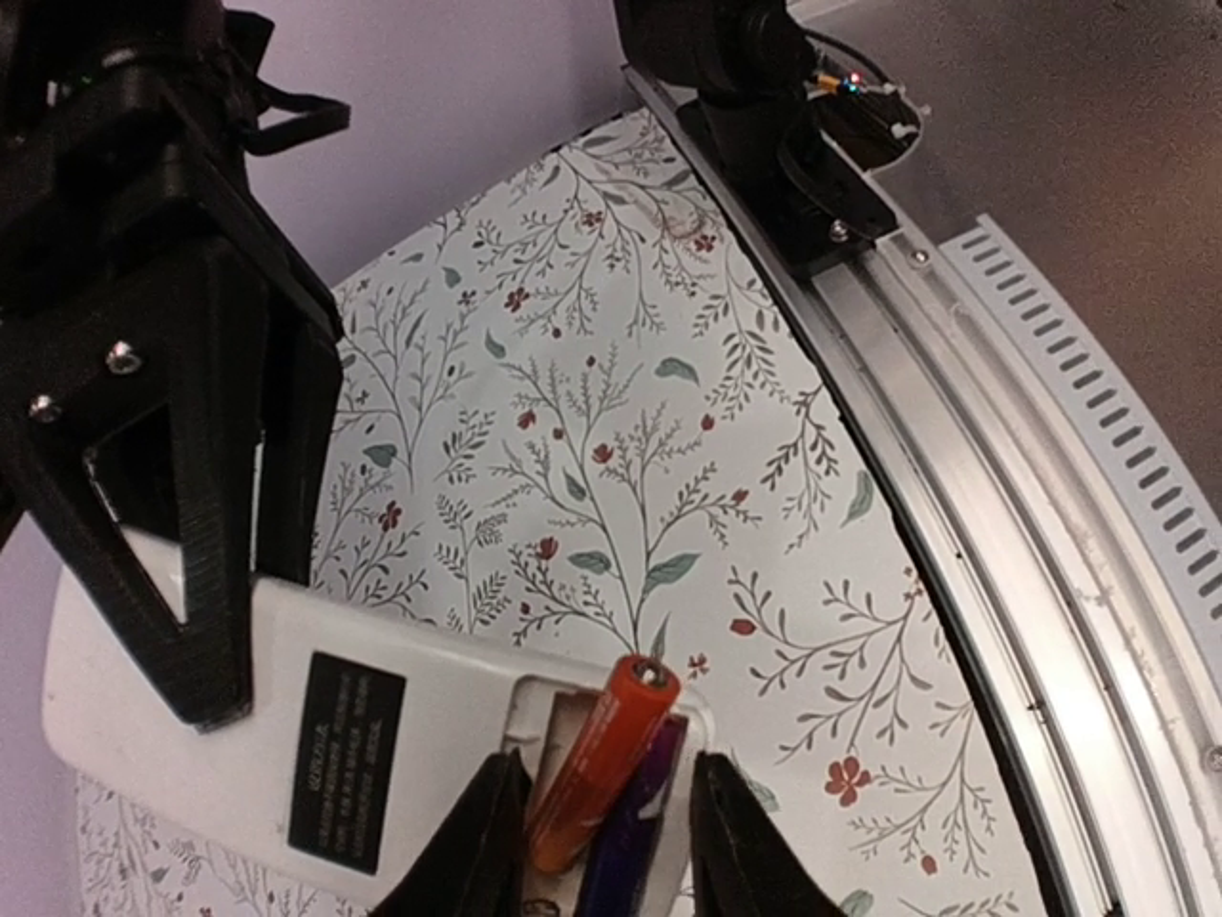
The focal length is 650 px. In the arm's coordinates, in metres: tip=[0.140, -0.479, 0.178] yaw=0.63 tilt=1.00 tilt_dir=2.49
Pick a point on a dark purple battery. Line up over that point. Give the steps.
Dark purple battery: at (640, 812)
Spot straight below the gripper: (607, 786)
Error right in the image ≈ 0.004 m
Error up in the image ≈ -0.004 m
Image right, in the arm's axes = (cos(yaw), sin(yaw)) = (cos(0.63), sin(0.63)) = (0.808, 0.589)
Image up, in the arm's axes = (-sin(yaw), cos(yaw)) = (-0.589, 0.808)
Move = error right × image right + error up × image up = 0.004 × (0.808, 0.589) + (-0.004) × (-0.589, 0.808) = (0.006, -0.001) m
New position = tip + move = (0.140, -0.479) + (0.006, -0.001) = (0.146, -0.480) m
Length of the move = √(0.006² + (-0.001)²) = 0.006 m
Lined up before moving (within 0.02 m)? 0.006 < 0.02, so yes
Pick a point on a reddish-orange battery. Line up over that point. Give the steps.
Reddish-orange battery: at (596, 765)
Spot straight below the gripper: (607, 786)
Error right in the image ≈ 0.002 m
Error up in the image ≈ 0.003 m
Image right, in the arm's axes = (cos(yaw), sin(yaw)) = (cos(0.63), sin(0.63)) = (0.808, 0.589)
Image up, in the arm's axes = (-sin(yaw), cos(yaw)) = (-0.589, 0.808)
Move = error right × image right + error up × image up = 0.002 × (0.808, 0.589) + 0.003 × (-0.589, 0.808) = (0.000, 0.004) m
New position = tip + move = (0.140, -0.479) + (0.000, 0.004) = (0.140, -0.475) m
Length of the move = √(0.000² + 0.004²) = 0.004 m
Lined up before moving (within 0.02 m)? 0.004 < 0.02, so yes
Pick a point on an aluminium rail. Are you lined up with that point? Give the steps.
Aluminium rail: at (993, 478)
Spot straight below the gripper: (607, 786)
Error right in the image ≈ 0.104 m
Error up in the image ≈ 0.111 m
Image right, in the arm's axes = (cos(yaw), sin(yaw)) = (cos(0.63), sin(0.63)) = (0.808, 0.589)
Image up, in the arm's axes = (-sin(yaw), cos(yaw)) = (-0.589, 0.808)
Move = error right × image right + error up × image up = 0.104 × (0.808, 0.589) + 0.111 × (-0.589, 0.808) = (0.019, 0.151) m
New position = tip + move = (0.140, -0.479) + (0.019, 0.151) = (0.159, -0.328) m
Length of the move = √(0.019² + 0.151²) = 0.152 m
Lined up (within 0.02 m)? 0.152 ≥ 0.02, so no
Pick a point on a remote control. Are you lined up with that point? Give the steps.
Remote control: at (268, 765)
Spot straight below the gripper: (607, 786)
Error right in the image ≈ -0.053 m
Error up in the image ≈ -0.001 m
Image right, in the arm's axes = (cos(yaw), sin(yaw)) = (cos(0.63), sin(0.63)) = (0.808, 0.589)
Image up, in the arm's axes = (-sin(yaw), cos(yaw)) = (-0.589, 0.808)
Move = error right × image right + error up × image up = -0.053 × (0.808, 0.589) + (-0.001) × (-0.589, 0.808) = (-0.042, -0.032) m
New position = tip + move = (0.140, -0.479) + (-0.042, -0.032) = (0.098, -0.511) m
Length of the move = √((-0.042)² + (-0.032)²) = 0.053 m
Lined up (within 0.02 m)? 0.053 ≥ 0.02, so no
